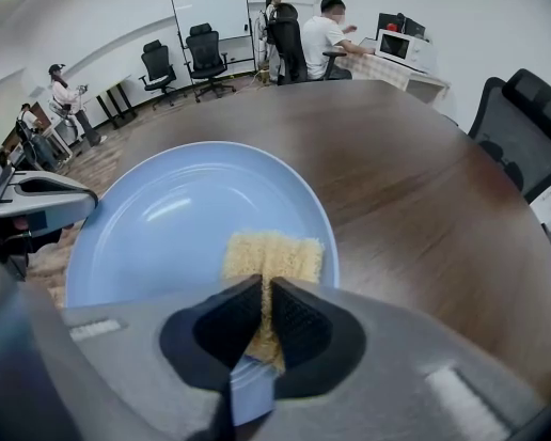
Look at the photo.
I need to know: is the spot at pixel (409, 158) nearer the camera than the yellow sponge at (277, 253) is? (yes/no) no
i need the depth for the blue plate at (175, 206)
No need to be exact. 16 centimeters
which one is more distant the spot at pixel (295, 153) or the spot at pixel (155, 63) the spot at pixel (155, 63)
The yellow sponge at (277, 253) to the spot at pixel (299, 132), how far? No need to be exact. 19 centimeters
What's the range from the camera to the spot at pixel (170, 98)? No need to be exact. 220 centimeters
